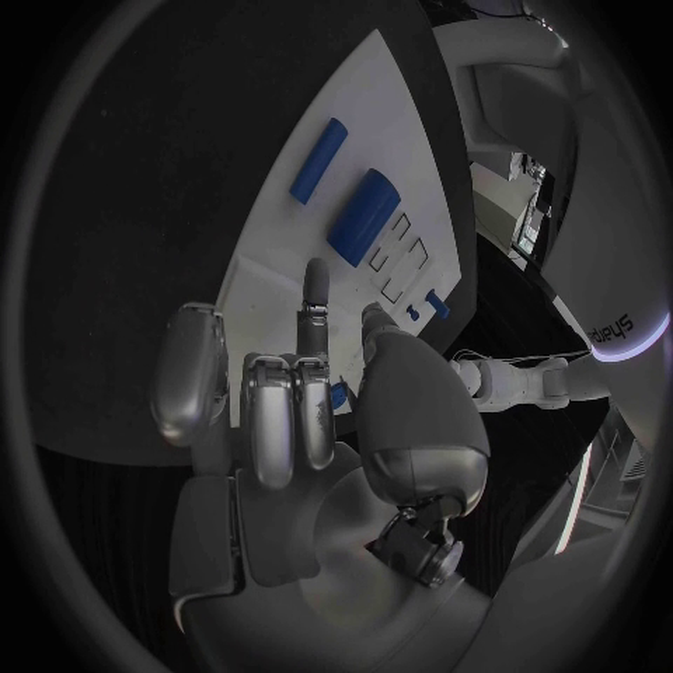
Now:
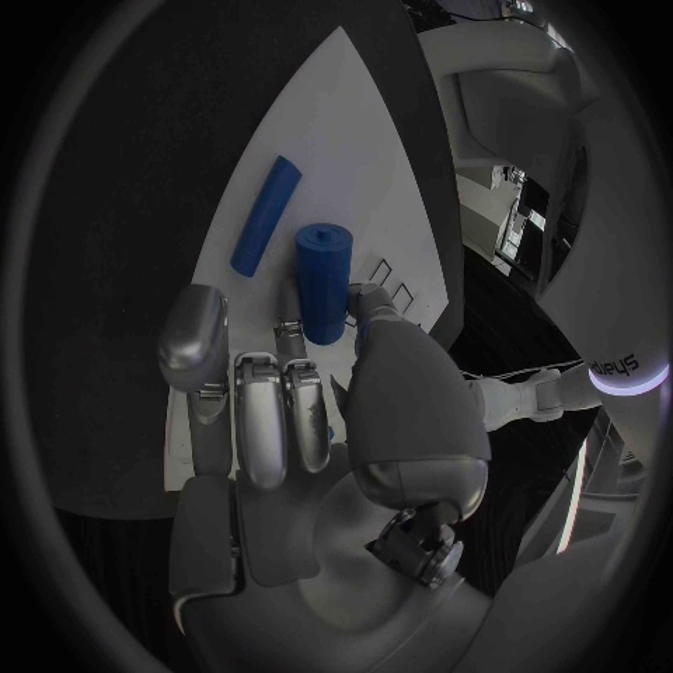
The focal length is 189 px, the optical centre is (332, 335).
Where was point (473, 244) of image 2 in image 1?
[489, 235]
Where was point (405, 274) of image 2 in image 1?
[422, 235]
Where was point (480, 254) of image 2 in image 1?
[496, 246]
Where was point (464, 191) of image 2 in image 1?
[482, 179]
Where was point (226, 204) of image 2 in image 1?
[290, 146]
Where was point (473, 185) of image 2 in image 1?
[491, 175]
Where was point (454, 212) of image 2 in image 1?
[467, 189]
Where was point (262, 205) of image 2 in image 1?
[320, 150]
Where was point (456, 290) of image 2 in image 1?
[469, 268]
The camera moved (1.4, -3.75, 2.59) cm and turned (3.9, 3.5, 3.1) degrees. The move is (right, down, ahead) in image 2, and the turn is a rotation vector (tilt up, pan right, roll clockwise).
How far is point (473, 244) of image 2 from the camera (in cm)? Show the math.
Match in image 1: (489, 235)
Lens distortion: too large to triangulate
Estimated depth ≈ 117.2 cm
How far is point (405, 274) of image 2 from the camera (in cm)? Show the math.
Match in image 1: (422, 235)
Lens distortion: too large to triangulate
Estimated depth ≈ 19.7 cm
